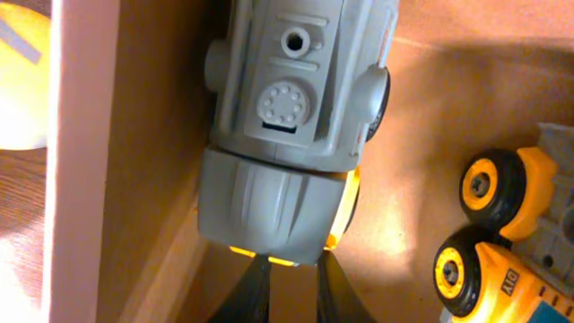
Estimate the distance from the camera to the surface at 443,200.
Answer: 0.144 m
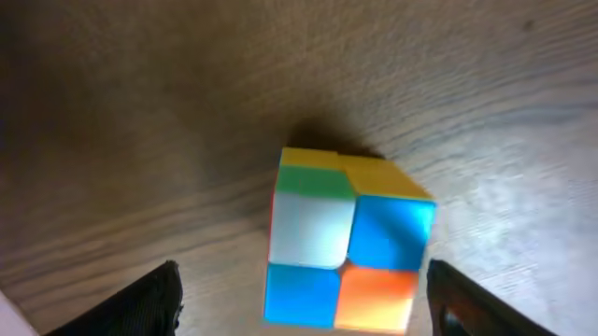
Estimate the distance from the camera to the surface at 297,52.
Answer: 0.126 m
